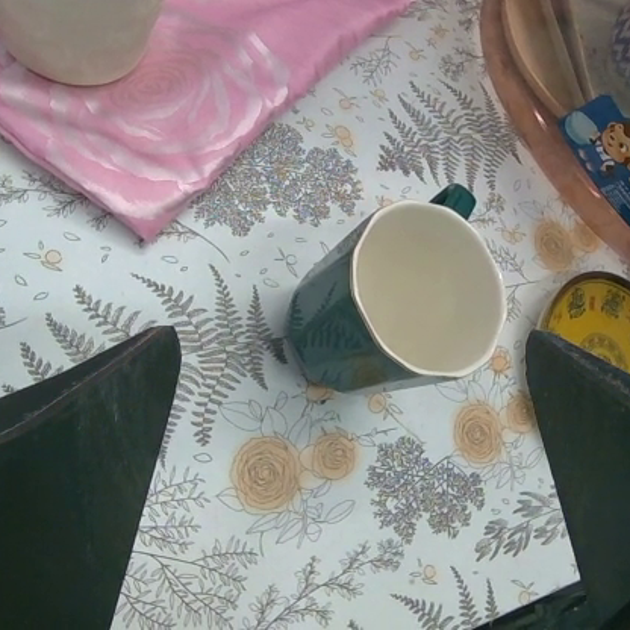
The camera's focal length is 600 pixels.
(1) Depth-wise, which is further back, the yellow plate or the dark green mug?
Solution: The yellow plate.
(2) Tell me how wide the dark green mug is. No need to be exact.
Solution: 74 mm.
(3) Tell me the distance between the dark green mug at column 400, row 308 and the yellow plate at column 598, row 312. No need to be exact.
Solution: 253 mm.
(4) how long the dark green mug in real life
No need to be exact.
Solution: 116 mm.
